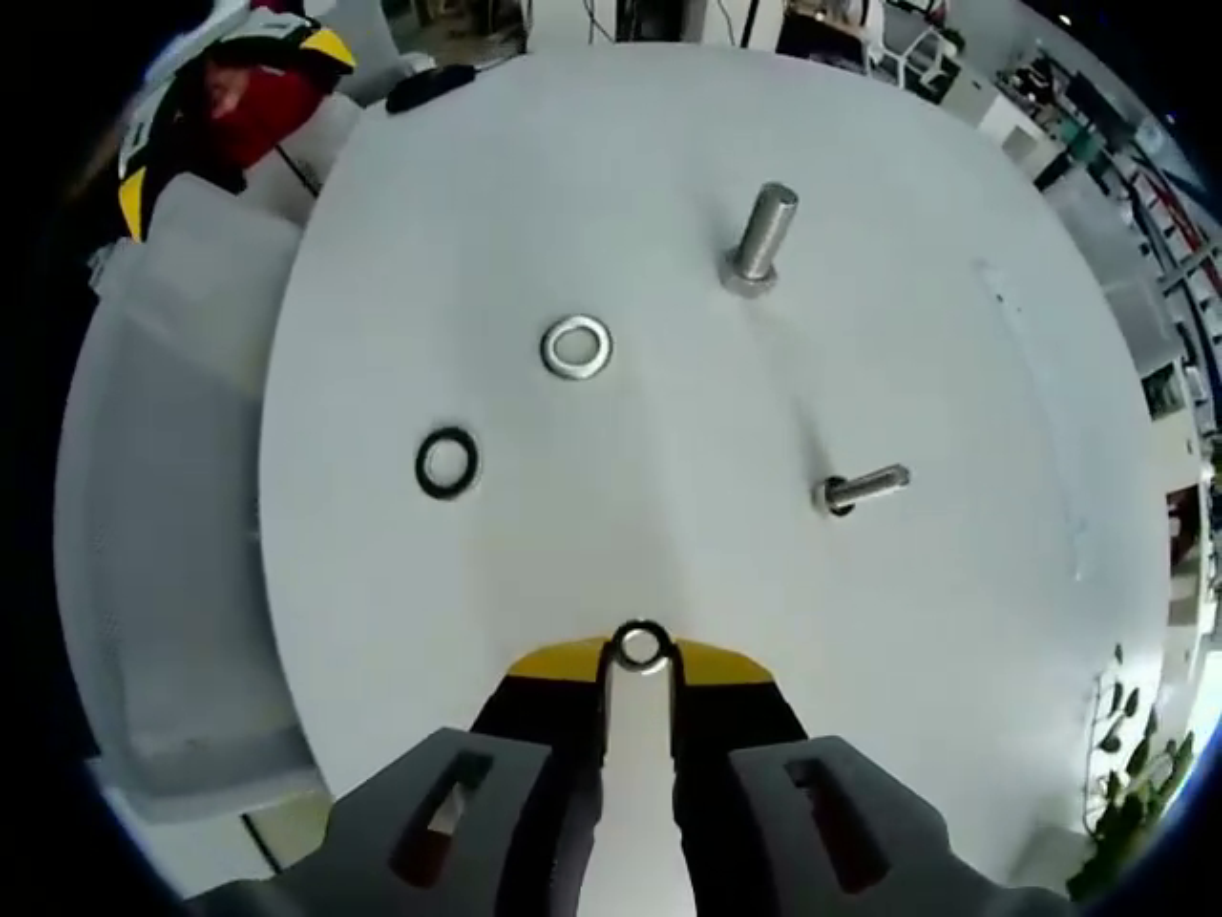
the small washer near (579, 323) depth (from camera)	19.1 cm.
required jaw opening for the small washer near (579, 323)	3.4 cm.
